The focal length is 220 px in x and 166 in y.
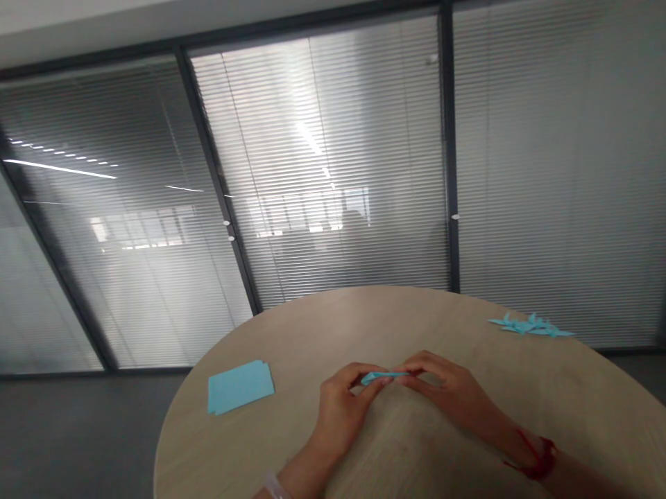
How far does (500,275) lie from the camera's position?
109.3cm

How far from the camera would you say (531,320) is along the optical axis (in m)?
0.56

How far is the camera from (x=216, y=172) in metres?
1.09

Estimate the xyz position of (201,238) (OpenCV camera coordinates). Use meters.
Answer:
(-2.427, -0.273, 4.087)

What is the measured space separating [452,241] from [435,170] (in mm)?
459

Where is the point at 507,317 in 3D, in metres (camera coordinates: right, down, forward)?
(0.459, 0.237, 0.584)

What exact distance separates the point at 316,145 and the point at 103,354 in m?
3.69

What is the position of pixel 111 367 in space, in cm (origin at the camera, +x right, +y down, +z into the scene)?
(-168.0, 118.7, 165.9)

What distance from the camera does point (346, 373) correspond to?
28.9cm

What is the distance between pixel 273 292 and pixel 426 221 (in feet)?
3.31

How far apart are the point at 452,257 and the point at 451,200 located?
382mm

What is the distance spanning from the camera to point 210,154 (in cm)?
105.9

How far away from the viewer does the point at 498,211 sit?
3.510 feet

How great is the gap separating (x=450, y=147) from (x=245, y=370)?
1.32 meters

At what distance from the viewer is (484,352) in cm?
47.0

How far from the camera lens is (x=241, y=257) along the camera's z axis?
3.905ft

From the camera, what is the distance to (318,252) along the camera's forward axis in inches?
79.27

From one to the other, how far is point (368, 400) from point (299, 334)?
0.36 meters
